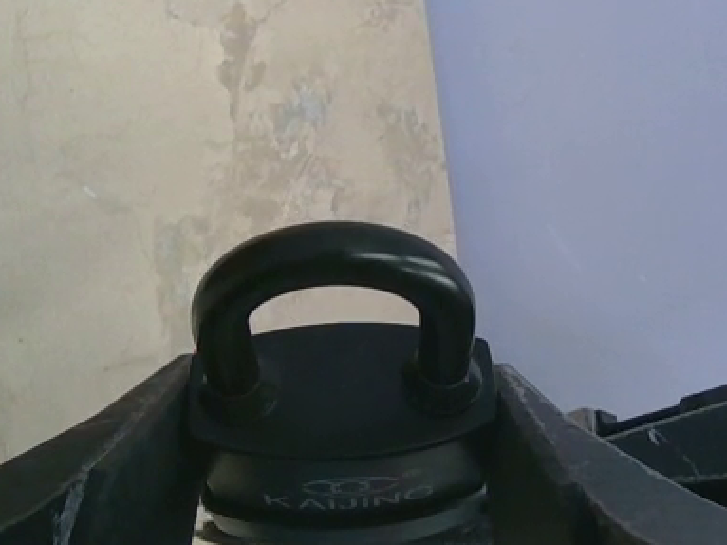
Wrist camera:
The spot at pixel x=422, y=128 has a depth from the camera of 0.686 m.
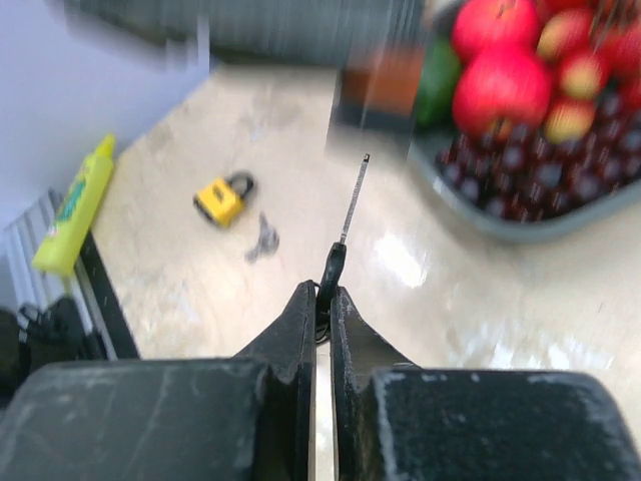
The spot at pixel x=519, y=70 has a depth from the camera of 0.313 m.
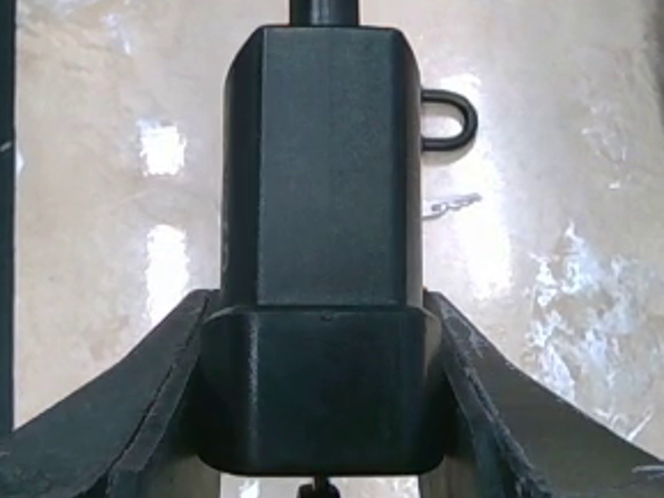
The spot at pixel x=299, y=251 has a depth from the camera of 0.098 m.
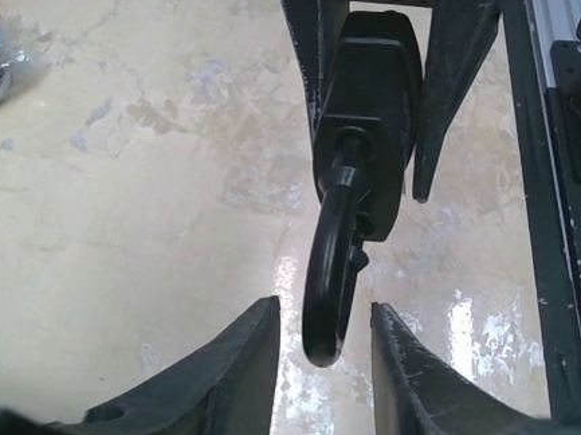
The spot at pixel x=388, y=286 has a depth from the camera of 0.456 m.
